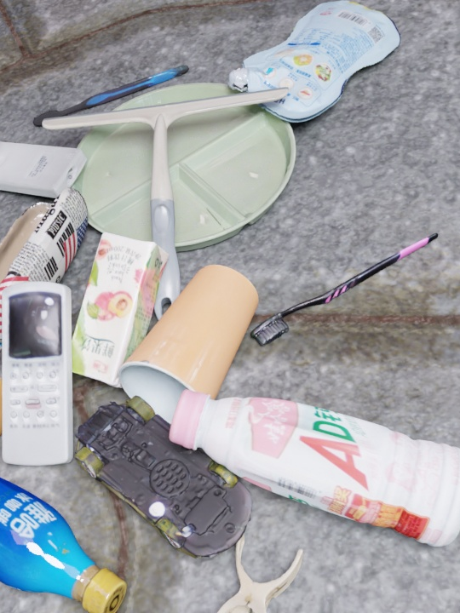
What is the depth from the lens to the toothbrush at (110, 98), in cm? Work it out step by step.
Opposite edges: (33, 122), (189, 67)
True size parallel to the image plane ≈ 18.9 cm
Apparent size = √((189 - 33)² + (122 - 67)²) = 165 px
Focal length ≈ 780 px
Distance from the camera = focal length · true size / apparent size = 780 · 18.9 / 165 = 89.3 cm
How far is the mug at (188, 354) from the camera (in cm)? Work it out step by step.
Opposite edges: (249, 279), (149, 405)
True size parallel to the image plane ≈ 13.1 cm
Apparent size = √((249 - 149)² + (405 - 279)²) = 161 px
Distance from the camera = focal length · true size / apparent size = 780 · 13.1 / 161 = 63.5 cm
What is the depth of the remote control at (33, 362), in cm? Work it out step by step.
Opposite edges: (37, 281), (37, 465)
True size parallel to the image plane ≈ 15.0 cm
Apparent size = 465 - 281 = 184 px
Distance from the camera = focal length · true size / apparent size = 780 · 15.0 / 184 = 63.6 cm
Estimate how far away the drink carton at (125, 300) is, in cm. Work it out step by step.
Opposite edges: (136, 239), (96, 380)
True size parallel to the image plane ≈ 12.4 cm
Apparent size = √((136 - 96)² + (380 - 239)²) = 147 px
Distance from the camera = focal length · true size / apparent size = 780 · 12.4 / 147 = 65.8 cm
